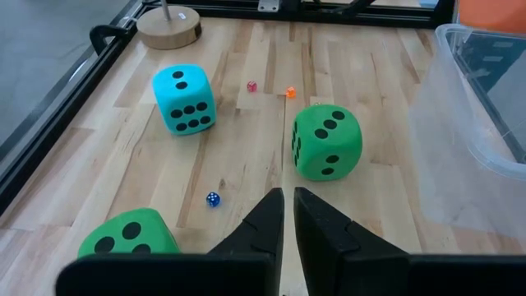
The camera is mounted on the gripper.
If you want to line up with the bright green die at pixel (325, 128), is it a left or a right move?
The lateral correction needed for the bright green die at pixel (325, 128) is to the right.

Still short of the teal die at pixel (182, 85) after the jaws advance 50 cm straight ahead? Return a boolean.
false

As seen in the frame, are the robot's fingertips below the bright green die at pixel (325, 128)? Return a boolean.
True.

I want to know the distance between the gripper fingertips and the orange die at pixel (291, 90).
The straight-line distance between the gripper tips and the orange die at pixel (291, 90) is 40.0 cm.

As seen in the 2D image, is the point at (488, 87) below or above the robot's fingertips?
The point at (488, 87) appears above the robot's fingertips in the 2D image.

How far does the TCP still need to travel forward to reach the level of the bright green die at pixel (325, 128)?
Only counting the approach direction, the bright green die at pixel (325, 128) is forward of the fingertip plane by 22.9 cm.

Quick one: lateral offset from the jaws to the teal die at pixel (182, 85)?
Centering the tool tip on the teal die at pixel (182, 85) calls for a sideways translation of 13.2 cm to the left.

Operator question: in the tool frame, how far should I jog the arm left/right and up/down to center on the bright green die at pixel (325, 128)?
To line the gripper up with the bright green die at pixel (325, 128) in its own frame, it should move 6.5 cm to the right and 3.4 cm down.

